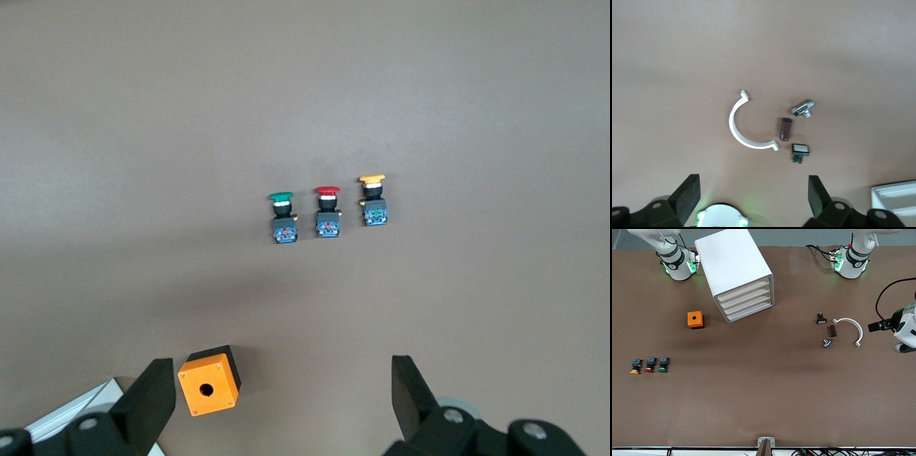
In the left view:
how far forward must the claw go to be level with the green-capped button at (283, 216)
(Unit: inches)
Close to 16 in.
